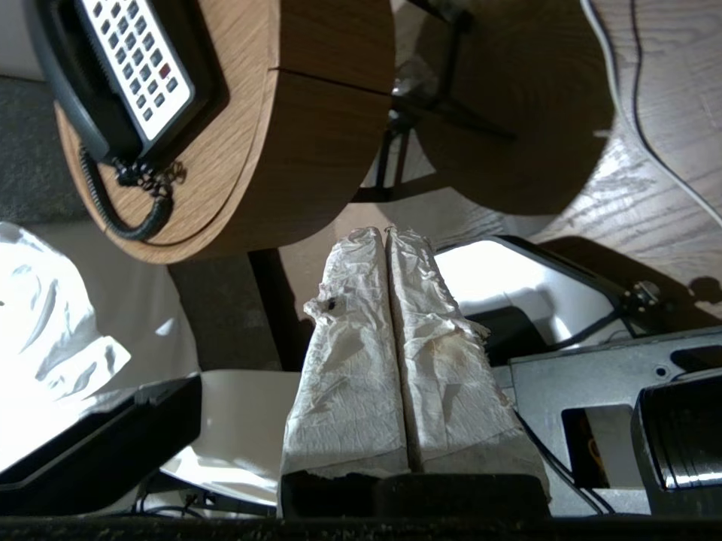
(1) Let me know the depth of the spot at (562, 172).
1) 16 inches
2) 32 inches
3) 67 inches
4) 8 inches
Solution: 2)
(2) Find which of the spot at (115, 370) and the spot at (107, 465) lies farther from the camera.
1) the spot at (115, 370)
2) the spot at (107, 465)
Solution: 1)
(3) If you measured straight from the spot at (69, 113) to the spot at (562, 172) with a ruler, what would you get?
1) 28 inches
2) 44 inches
Solution: 1)
(4) How far does the spot at (15, 29) lie from the point of view of this shot?
1) 60 inches
2) 29 inches
3) 125 inches
Solution: 2)
(5) Judging by depth only, is the spot at (69, 113) nearer to the viewer than the spot at (610, 104)?
1) Yes
2) No
Solution: 1)
(6) Checking: how far is the spot at (15, 29) from the spot at (115, 370)?
1) 12 inches
2) 22 inches
3) 7 inches
Solution: 2)
(7) What's the 3D distance the spot at (107, 465) to the spot at (24, 61)?
1) 66 inches
2) 33 inches
Solution: 2)
